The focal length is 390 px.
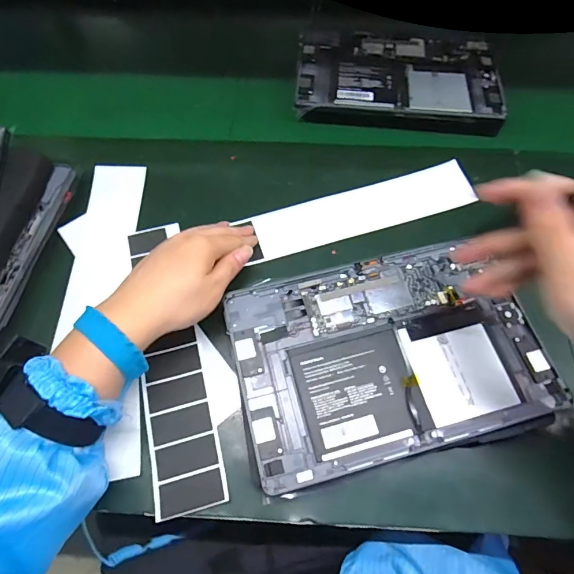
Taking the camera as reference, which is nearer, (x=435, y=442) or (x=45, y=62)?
(x=435, y=442)

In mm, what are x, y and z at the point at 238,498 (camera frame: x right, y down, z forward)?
(-38, 166, 307)

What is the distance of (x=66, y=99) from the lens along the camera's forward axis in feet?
1.580

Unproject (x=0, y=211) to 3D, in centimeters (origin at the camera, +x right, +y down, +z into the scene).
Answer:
(-27.3, -7.2, 37.2)

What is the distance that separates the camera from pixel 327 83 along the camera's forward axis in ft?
1.613

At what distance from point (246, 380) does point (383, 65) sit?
0.437 m

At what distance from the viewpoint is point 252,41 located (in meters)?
0.698

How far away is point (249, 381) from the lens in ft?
1.057

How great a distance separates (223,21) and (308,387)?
67.0 centimetres

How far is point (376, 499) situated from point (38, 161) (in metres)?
0.459

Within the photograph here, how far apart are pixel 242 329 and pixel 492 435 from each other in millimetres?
218

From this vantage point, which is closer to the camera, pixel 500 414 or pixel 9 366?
pixel 9 366

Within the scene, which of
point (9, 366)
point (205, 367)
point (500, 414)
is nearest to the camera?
point (9, 366)

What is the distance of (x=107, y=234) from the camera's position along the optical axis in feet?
1.363

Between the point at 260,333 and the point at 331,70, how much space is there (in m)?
0.368

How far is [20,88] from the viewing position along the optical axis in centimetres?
46.9

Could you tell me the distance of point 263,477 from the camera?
0.291 metres

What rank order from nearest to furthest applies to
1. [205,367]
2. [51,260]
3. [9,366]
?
[9,366], [205,367], [51,260]

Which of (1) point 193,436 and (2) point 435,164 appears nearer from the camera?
(1) point 193,436

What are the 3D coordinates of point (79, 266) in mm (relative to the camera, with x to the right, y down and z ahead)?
(-211, -21, 399)

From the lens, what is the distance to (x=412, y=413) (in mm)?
307

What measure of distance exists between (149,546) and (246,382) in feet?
0.702

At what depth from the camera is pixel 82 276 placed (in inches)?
15.51
